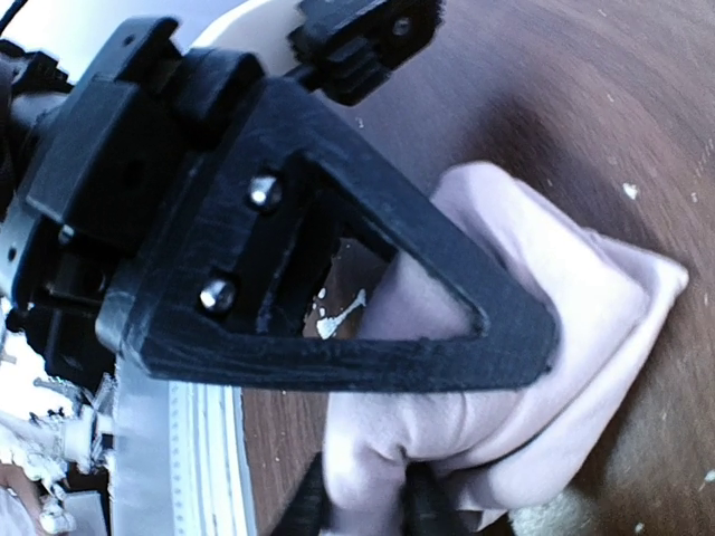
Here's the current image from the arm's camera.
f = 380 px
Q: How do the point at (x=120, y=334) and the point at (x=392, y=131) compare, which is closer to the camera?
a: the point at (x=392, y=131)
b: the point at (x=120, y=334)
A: b
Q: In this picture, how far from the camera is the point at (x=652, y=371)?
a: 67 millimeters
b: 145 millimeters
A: a
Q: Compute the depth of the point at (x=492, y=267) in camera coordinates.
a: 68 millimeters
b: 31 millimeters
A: a
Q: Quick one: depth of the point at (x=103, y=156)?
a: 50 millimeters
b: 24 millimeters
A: a
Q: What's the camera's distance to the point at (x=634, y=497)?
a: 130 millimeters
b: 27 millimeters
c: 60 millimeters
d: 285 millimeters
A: c
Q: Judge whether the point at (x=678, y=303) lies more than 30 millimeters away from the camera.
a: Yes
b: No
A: a
